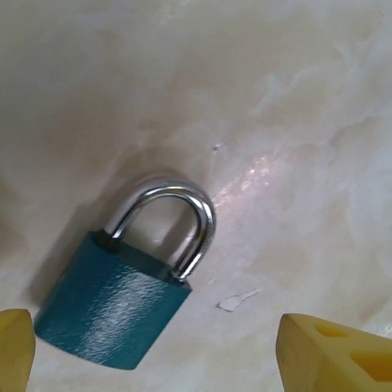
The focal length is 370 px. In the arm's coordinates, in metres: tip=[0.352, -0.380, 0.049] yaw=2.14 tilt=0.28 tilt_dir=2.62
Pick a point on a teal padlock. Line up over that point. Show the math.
Teal padlock: at (110, 300)
Spot straight below the gripper: (143, 298)
Gap right in the image ~ -0.009 m
Gap up in the image ~ 0.000 m
Image right, in the arm's axes = (cos(yaw), sin(yaw)) = (cos(2.14), sin(2.14)) = (-0.539, 0.842)
Image up, in the arm's axes = (-sin(yaw), cos(yaw)) = (-0.842, -0.539)
Move = gap right * image right + gap up * image up = -0.009 * (-0.539, 0.842) + 0.000 * (-0.842, -0.539) = (0.005, -0.008) m
Target = tip + move = (0.352, -0.380) + (0.005, -0.008) = (0.357, -0.388) m
Distance to move = sqrt(0.005**2 + (-0.008)**2) = 0.009 m
Lined up already (within 0.02 m)? 0.009 < 0.02, so yes
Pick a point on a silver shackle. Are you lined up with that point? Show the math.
Silver shackle: at (178, 214)
Spot straight below the gripper: (143, 298)
Gap right in the image ~ 0.015 m
Gap up in the image ~ 0.019 m
Image right, in the arm's axes = (cos(yaw), sin(yaw)) = (cos(2.14), sin(2.14)) = (-0.539, 0.842)
Image up, in the arm's axes = (-sin(yaw), cos(yaw)) = (-0.842, -0.539)
Move = gap right * image right + gap up * image up = 0.015 * (-0.539, 0.842) + 0.019 * (-0.842, -0.539) = (-0.024, 0.002) m
Target = tip + move = (0.352, -0.380) + (-0.024, 0.002) = (0.328, -0.378) m
Distance to move = sqrt((-0.024)**2 + 0.002**2) = 0.024 m
Lined up (within 0.02 m)? 0.024 >= 0.02, so no
